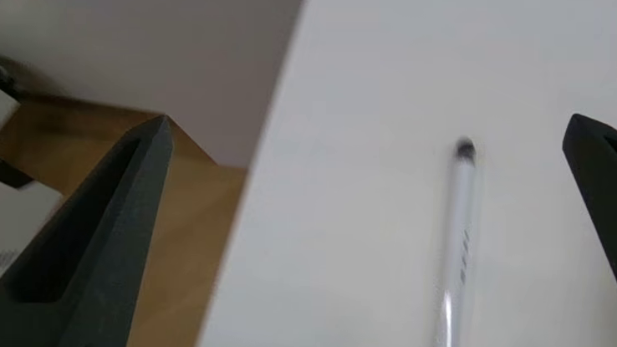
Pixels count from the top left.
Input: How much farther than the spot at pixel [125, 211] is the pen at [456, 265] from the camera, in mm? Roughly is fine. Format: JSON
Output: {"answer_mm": 128}
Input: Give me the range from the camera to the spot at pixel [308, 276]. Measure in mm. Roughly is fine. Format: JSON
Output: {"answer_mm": 240}
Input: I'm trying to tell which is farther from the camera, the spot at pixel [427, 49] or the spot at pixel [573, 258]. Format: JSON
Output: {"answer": "spot at pixel [427, 49]"}
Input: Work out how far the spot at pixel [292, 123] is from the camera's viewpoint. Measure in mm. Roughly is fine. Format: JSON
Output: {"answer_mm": 271}
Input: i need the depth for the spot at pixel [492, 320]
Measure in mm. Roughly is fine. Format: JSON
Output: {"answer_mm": 216}
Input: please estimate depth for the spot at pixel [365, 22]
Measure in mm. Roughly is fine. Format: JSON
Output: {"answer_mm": 283}
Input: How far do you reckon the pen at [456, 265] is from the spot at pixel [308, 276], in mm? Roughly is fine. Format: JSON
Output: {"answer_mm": 64}
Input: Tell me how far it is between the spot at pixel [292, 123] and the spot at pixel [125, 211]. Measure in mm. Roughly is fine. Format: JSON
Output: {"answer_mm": 180}
